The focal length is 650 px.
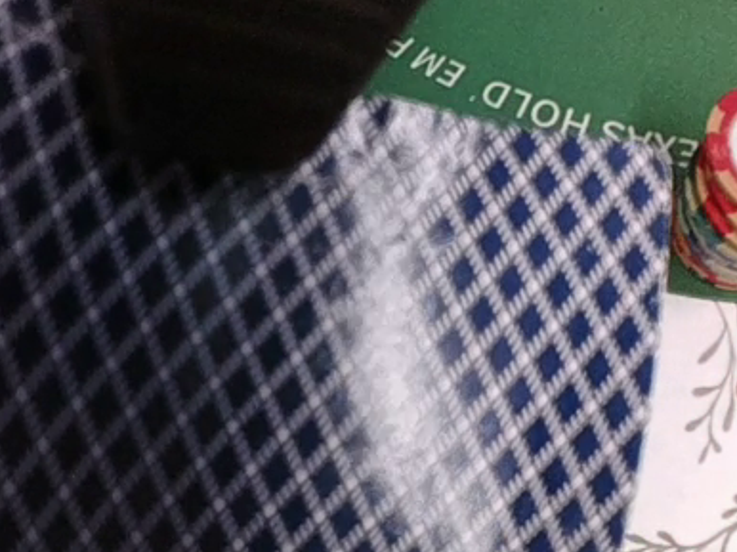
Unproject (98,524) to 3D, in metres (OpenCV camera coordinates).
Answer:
(-0.019, 0.018, 0.042)

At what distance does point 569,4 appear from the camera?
22.3 cm

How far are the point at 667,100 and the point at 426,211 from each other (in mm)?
190

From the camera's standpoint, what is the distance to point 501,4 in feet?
0.75

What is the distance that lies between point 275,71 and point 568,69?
194 millimetres

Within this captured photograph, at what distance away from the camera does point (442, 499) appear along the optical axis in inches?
1.91

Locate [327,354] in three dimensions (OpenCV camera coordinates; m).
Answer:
(-0.003, 0.006, 0.048)

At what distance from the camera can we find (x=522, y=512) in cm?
4.9

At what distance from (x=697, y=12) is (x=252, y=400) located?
0.774ft

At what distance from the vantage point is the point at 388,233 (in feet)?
0.16

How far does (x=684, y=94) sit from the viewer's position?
0.20m

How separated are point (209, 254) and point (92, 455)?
0.02 metres

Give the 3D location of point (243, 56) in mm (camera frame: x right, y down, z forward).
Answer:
(-9, -16, 44)

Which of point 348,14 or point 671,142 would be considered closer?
point 348,14

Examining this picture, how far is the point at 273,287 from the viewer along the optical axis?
0.05 m

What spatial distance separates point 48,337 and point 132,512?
0.047 feet

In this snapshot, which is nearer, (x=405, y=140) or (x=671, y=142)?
(x=405, y=140)

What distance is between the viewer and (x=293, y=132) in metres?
0.05

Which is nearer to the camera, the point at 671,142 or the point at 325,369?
the point at 325,369

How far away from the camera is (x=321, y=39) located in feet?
0.15
